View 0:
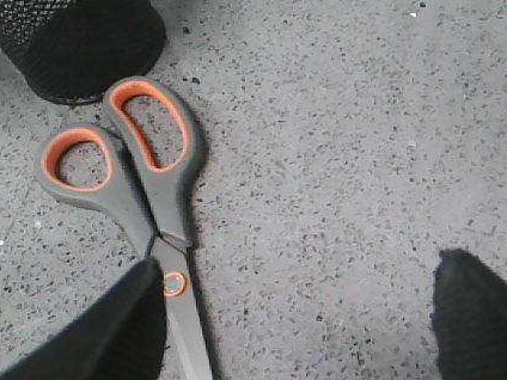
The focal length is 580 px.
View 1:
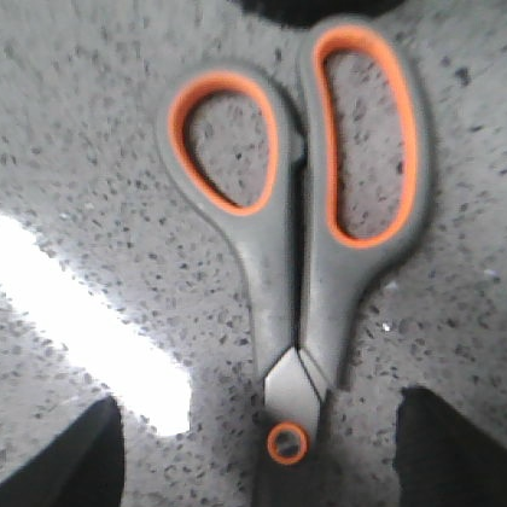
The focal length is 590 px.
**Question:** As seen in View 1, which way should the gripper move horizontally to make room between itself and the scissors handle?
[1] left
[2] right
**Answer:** 1

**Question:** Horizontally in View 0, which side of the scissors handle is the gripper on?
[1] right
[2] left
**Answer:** 1

